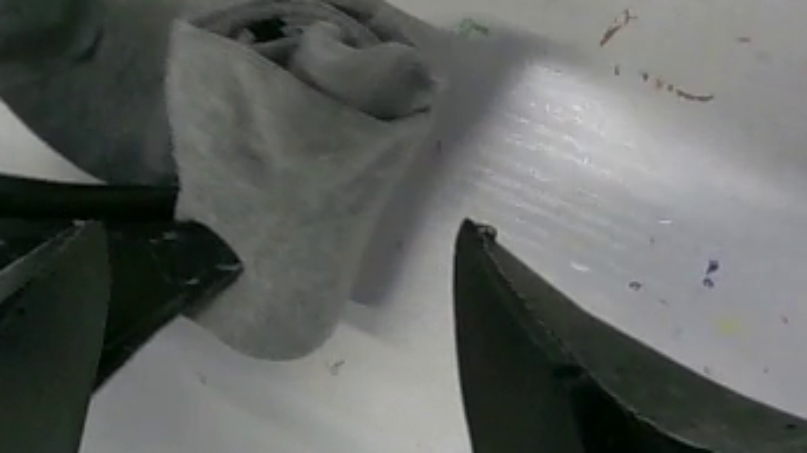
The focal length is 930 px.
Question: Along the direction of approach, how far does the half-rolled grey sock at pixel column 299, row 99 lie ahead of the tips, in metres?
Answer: 0.038 m ahead.

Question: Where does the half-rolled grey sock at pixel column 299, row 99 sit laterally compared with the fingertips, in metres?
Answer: Something like 0.003 m to the right.

